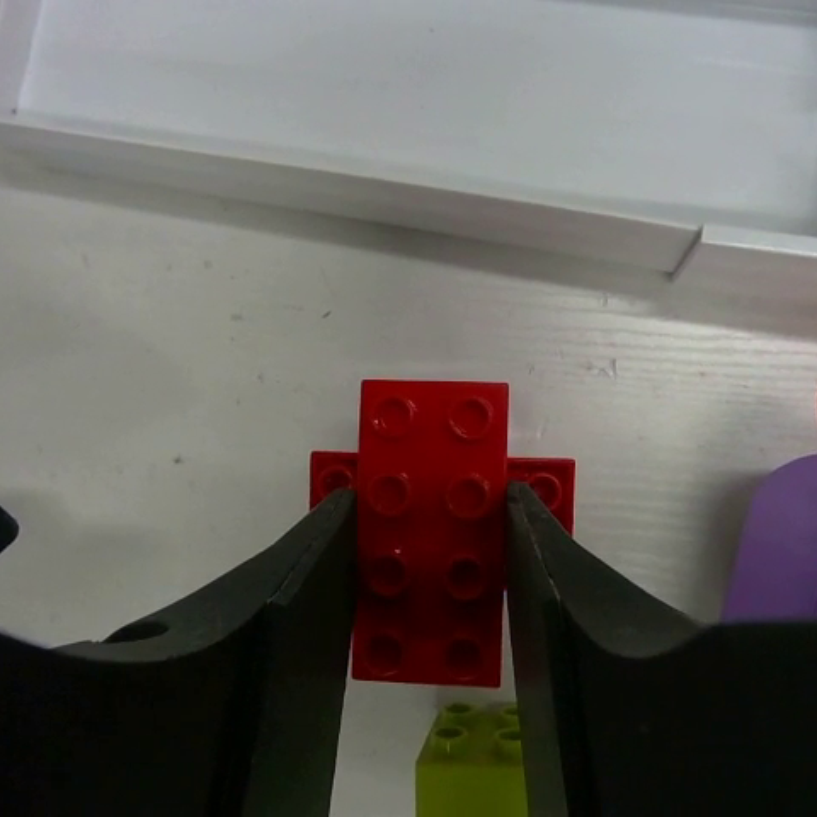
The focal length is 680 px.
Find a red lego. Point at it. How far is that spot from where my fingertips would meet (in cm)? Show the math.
Where the fingertips would meet: at (432, 500), depth ~ 14.9 cm
Red lego: at (428, 472), depth ~ 13.9 cm
Ahead = object depth - fingertip depth = 13.9 - 14.9 = -1.0 cm
Right of the fingertips ~ -0.1 cm
Down from the fingertips ~ -0.7 cm
Distance = sqrt(ahead**2 + right**2 + down**2) = sqrt((-1.0)**2 + (-0.1)**2 + (-0.7)**2) = 1.2 cm
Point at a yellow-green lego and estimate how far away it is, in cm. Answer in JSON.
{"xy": [470, 766], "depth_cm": 16.4}
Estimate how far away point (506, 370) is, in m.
0.20
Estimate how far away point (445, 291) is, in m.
0.20
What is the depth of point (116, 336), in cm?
21.6
